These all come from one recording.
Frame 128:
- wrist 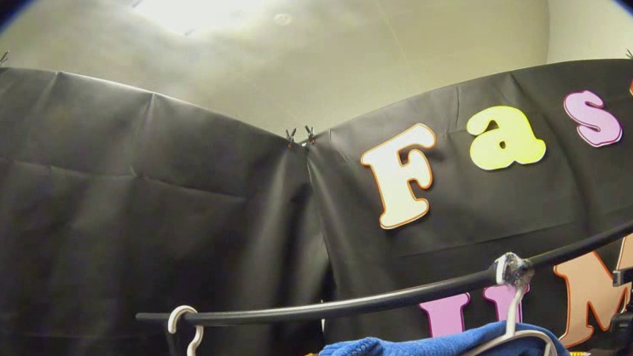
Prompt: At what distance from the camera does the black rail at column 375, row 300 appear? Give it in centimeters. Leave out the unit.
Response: 20.3

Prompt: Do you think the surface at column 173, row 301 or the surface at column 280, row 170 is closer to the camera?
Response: surface at column 173, row 301

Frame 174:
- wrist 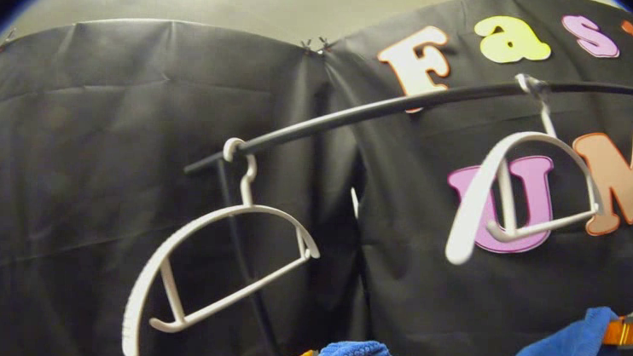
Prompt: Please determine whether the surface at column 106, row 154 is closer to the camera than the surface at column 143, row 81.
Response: Yep

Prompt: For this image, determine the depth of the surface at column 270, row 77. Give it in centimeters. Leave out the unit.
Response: 81.7

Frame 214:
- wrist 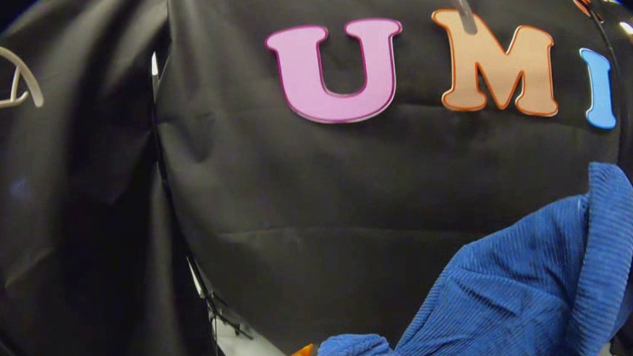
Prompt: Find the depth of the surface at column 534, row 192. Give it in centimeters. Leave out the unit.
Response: 53.6

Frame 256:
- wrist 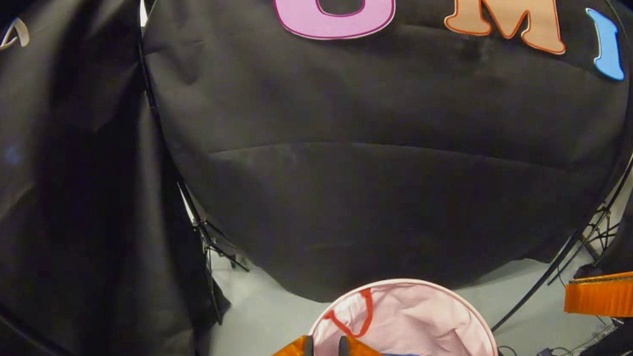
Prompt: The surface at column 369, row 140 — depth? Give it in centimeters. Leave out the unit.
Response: 60.6

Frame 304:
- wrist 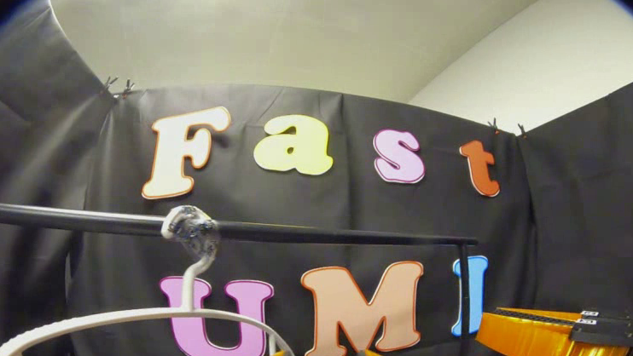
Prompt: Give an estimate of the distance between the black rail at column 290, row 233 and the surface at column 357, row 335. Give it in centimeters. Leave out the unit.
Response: 50.9

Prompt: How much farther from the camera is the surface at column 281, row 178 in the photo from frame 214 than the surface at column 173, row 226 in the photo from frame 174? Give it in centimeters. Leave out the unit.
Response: 16.6

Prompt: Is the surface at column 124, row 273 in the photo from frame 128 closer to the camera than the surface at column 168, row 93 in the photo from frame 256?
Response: Yep

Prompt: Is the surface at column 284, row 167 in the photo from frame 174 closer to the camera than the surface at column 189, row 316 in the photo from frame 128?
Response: Nope

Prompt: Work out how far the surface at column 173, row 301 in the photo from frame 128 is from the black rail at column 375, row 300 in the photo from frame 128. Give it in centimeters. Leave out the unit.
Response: 47.1

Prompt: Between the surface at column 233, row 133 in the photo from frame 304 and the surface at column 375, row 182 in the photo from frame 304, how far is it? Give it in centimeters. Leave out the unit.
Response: 44.4

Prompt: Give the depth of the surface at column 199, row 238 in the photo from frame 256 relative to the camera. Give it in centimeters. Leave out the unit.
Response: 82.9

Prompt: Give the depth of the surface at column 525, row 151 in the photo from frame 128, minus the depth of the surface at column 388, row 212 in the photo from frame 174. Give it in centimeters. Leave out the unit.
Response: -28.7

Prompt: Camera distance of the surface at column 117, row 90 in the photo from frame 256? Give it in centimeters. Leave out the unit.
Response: 50.8

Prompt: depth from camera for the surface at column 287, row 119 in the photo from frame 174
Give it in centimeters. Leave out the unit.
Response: 82.0

